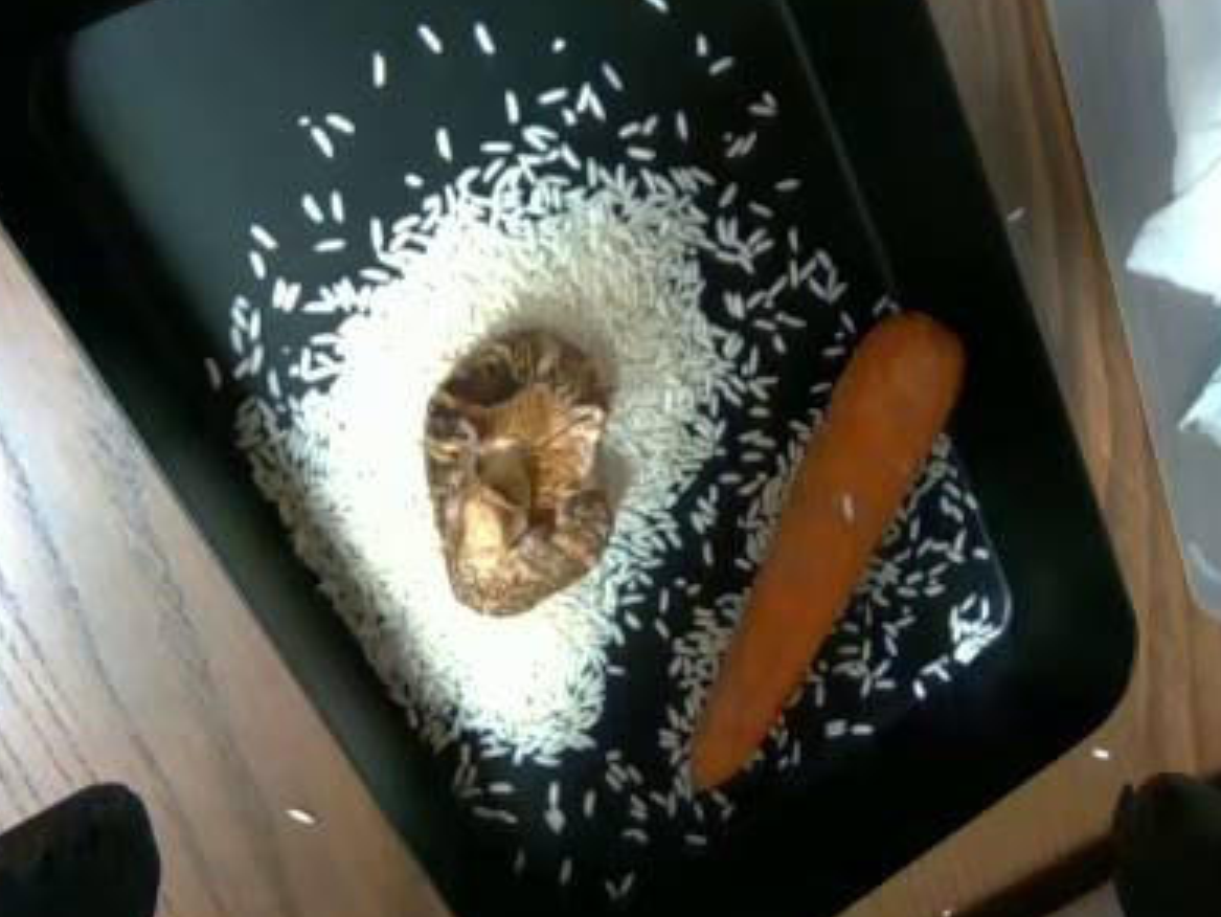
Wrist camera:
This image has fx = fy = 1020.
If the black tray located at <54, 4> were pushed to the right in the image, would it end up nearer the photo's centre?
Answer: yes
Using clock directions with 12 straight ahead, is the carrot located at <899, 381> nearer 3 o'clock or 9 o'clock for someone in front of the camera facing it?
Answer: 9 o'clock
